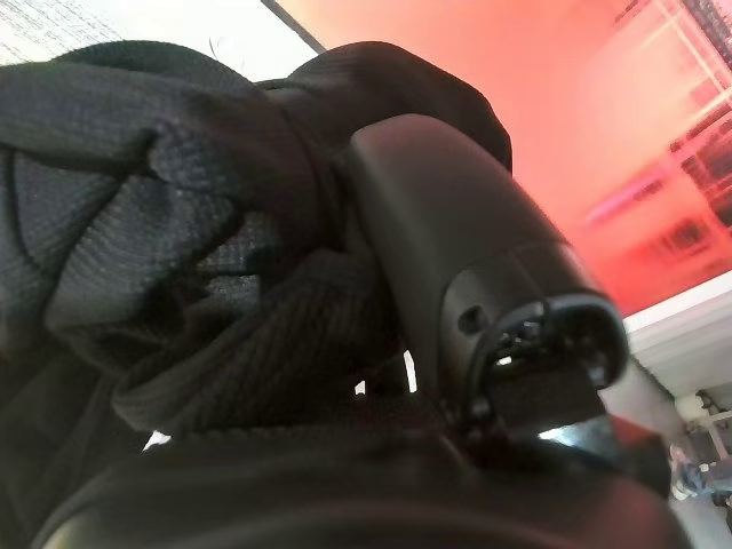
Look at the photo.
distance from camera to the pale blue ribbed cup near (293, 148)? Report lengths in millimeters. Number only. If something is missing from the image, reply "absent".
absent
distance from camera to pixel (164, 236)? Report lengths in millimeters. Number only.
63
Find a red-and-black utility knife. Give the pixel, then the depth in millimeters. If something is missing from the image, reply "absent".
absent
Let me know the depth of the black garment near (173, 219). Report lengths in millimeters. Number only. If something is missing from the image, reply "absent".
63
